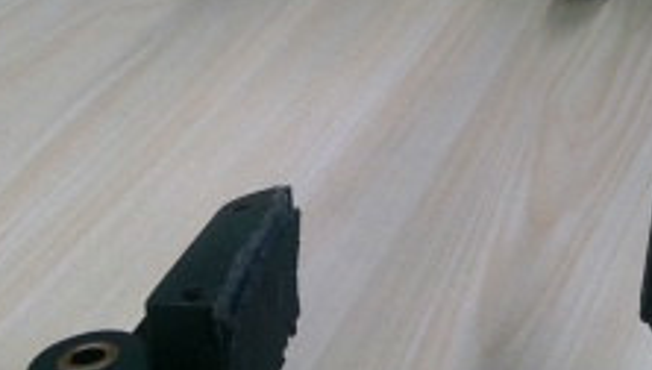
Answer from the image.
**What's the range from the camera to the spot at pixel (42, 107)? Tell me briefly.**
It's about 23.6 cm away.

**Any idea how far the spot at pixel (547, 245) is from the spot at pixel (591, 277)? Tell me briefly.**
It comes to 1.6 cm.

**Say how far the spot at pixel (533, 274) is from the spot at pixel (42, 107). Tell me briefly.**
About 17.5 cm apart.

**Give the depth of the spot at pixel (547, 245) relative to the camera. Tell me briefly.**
That's 18.3 cm.

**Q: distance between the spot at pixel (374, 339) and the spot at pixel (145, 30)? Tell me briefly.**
Roughly 15.6 cm in a straight line.

